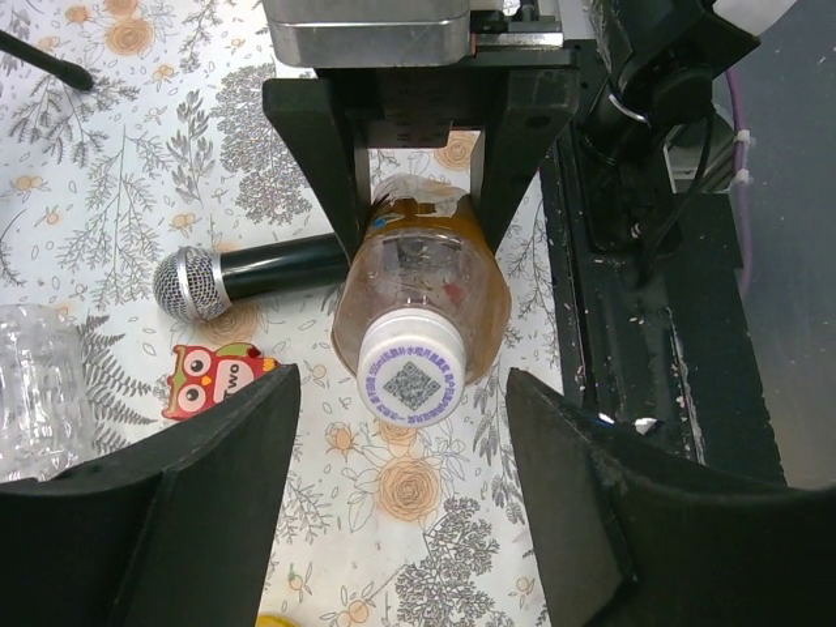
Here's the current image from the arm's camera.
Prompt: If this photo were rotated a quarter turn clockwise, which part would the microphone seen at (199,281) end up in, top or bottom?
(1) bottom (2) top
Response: (2)

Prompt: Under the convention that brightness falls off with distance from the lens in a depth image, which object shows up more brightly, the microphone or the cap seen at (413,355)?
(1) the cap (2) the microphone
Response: (1)

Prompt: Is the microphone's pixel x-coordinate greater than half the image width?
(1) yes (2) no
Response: (2)

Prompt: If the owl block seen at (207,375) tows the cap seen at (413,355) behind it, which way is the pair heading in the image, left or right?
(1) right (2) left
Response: (2)

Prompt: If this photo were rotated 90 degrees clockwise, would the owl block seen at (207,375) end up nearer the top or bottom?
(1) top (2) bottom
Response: (1)

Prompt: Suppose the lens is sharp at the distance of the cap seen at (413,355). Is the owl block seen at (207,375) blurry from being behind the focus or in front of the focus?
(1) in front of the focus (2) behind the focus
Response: (2)

